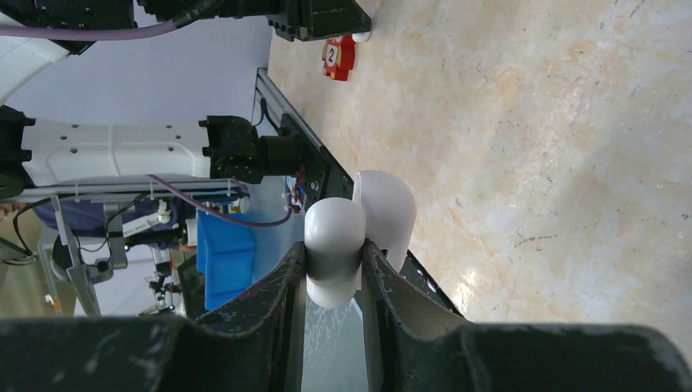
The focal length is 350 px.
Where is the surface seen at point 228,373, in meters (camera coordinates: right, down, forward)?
(-0.017, 0.025, 0.050)

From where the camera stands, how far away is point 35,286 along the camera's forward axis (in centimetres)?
305.9

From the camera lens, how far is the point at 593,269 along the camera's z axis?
8.02 inches

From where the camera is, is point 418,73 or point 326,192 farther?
point 326,192

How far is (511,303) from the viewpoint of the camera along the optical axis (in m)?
0.254

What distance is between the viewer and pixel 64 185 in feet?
2.342

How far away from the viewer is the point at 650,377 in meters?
0.031

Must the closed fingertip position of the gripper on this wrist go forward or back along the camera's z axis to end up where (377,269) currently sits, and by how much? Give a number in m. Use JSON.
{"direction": "back", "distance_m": 0.041}

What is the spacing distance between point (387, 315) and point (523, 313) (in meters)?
0.212

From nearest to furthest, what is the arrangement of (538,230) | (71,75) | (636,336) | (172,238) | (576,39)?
(636,336)
(576,39)
(538,230)
(71,75)
(172,238)

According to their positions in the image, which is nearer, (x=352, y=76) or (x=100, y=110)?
(x=352, y=76)

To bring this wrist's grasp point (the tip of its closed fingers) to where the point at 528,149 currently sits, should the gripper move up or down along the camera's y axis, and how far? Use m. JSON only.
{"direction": "up", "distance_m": 0.053}

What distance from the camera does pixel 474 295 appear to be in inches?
11.15

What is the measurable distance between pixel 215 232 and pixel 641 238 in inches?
31.56

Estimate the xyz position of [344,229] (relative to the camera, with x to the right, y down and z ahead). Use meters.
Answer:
(-0.001, 0.011, 0.128)

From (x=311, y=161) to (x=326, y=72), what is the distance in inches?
5.20

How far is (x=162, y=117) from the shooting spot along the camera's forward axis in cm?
73.4

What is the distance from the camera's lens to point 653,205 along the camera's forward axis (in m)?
0.178

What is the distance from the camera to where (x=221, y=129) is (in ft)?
1.585

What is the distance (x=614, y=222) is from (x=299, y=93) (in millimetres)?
482

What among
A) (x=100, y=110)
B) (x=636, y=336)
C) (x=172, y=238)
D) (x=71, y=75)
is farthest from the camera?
(x=172, y=238)

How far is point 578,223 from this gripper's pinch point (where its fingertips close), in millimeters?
156

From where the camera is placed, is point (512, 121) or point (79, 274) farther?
point (79, 274)

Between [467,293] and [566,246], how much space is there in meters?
0.095

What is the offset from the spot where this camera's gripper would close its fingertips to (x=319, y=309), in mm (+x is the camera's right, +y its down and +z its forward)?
(-37, 148, 388)

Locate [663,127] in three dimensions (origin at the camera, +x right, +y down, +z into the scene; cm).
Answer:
(15.7, -3.5, 17.2)

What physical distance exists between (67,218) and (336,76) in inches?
27.17
